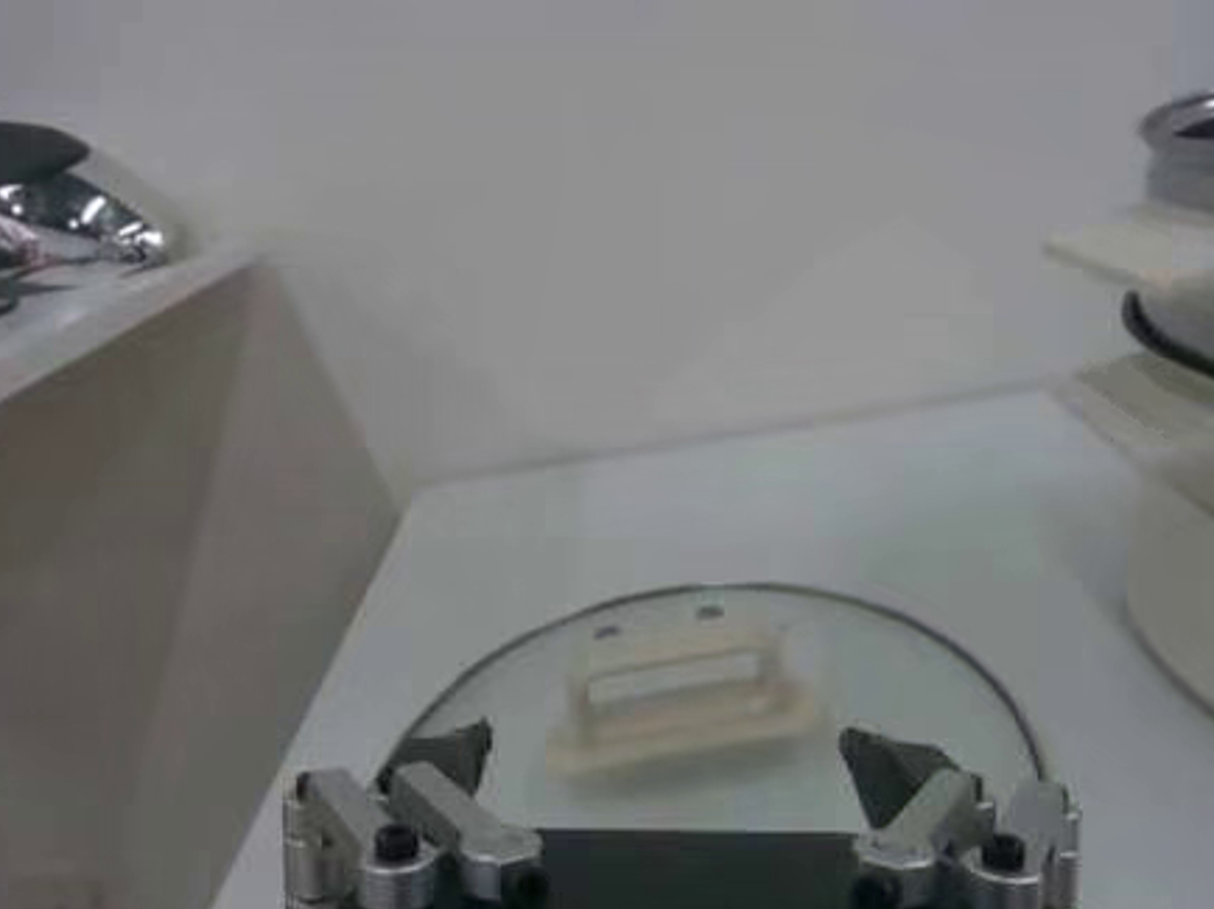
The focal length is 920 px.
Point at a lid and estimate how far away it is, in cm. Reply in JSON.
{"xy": [669, 706], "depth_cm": 37.0}
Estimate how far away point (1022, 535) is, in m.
0.511
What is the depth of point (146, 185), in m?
0.620
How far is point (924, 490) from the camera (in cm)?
57.5
